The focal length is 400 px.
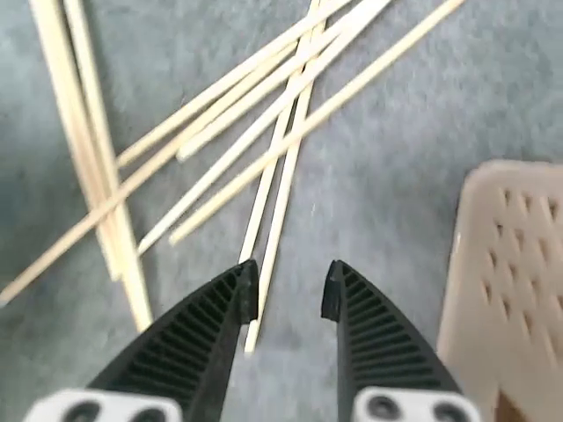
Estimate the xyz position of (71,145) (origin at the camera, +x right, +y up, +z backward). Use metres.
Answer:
(-0.108, 0.033, -0.196)

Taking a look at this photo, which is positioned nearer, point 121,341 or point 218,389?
point 218,389

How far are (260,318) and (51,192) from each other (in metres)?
0.13

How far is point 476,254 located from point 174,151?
0.16 metres

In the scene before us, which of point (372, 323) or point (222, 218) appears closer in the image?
point (372, 323)

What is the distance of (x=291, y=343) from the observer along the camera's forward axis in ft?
0.74

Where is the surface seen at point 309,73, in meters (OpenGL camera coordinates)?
(0.009, 0.069, -0.197)

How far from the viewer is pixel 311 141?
0.20 meters

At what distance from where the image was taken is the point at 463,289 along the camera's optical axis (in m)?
0.21

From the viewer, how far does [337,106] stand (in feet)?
0.66

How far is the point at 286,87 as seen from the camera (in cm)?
19.8

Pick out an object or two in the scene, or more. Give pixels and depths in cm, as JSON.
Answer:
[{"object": "basket", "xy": [506, 265], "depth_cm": 17.7}]

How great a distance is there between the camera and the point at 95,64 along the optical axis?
0.625 ft

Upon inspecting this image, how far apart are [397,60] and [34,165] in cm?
18.7

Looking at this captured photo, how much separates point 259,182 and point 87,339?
12.7cm

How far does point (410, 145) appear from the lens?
20.7cm

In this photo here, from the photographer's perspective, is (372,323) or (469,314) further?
(469,314)

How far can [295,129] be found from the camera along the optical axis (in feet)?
0.66
